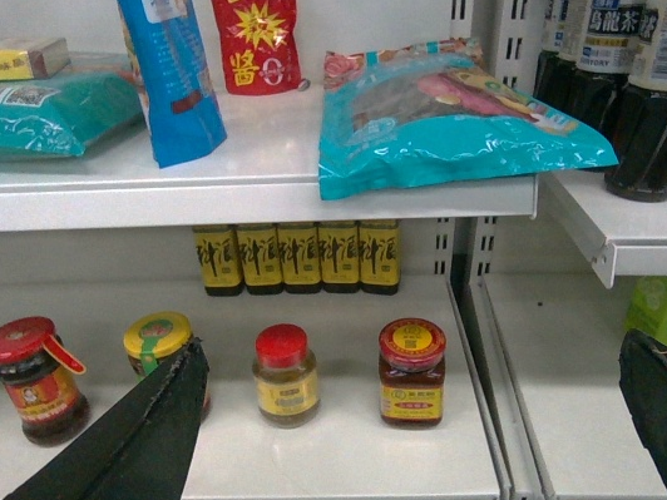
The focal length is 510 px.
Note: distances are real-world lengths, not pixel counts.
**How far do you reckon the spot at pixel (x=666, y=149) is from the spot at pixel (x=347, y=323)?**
Approximately 44.7cm

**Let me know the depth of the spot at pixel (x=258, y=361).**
Approximately 52.3cm

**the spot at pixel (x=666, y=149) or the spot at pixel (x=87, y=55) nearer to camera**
The spot at pixel (x=666, y=149)

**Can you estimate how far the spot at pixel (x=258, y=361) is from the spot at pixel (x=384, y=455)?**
Approximately 16.4cm

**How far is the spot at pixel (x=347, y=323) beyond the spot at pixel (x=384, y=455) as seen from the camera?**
Approximately 19.5cm

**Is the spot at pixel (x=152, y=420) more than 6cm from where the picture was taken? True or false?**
True

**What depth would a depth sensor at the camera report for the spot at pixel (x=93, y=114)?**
Approximately 42.8cm

